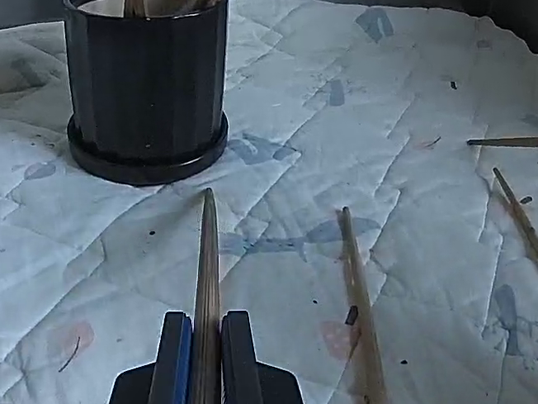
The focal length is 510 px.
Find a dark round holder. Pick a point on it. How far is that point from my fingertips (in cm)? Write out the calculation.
Where the fingertips would meet: pixel (209, 325), depth ≈ 13.1 cm
Dark round holder: pixel (148, 121), depth ≈ 30.5 cm
Ahead = object depth - fingertip depth = 30.5 - 13.1 = 17.4 cm
Right of the fingertips ≈ -3.8 cm
Down from the fingertips ≈ -7.9 cm
Straight-line distance = √(ahead² + right² + down²) = √(17.4² + (-3.8)² + (-7.9)²) = 19.5 cm
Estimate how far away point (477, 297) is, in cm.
25.1
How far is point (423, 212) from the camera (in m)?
0.31
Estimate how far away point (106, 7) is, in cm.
32.9
